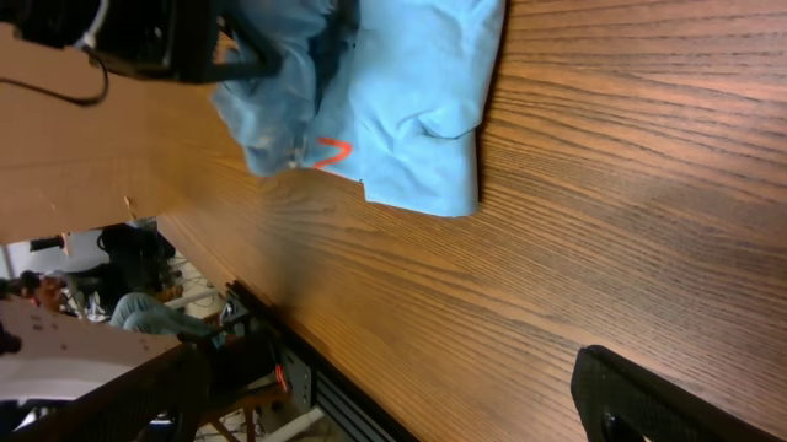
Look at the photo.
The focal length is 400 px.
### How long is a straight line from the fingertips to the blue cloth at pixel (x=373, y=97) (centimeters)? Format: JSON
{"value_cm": 26.0}

